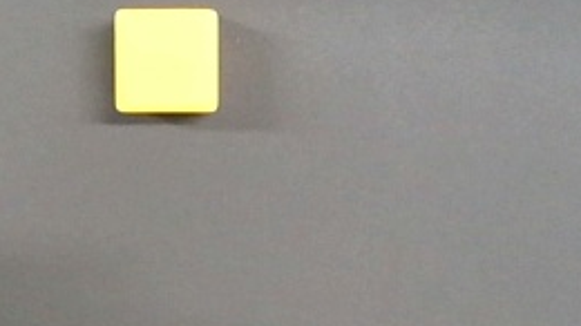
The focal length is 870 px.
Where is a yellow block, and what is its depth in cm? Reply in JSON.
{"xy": [166, 48], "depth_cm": 41.8}
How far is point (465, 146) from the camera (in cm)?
47.3
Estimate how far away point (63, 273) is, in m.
0.494
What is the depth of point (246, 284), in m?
0.493
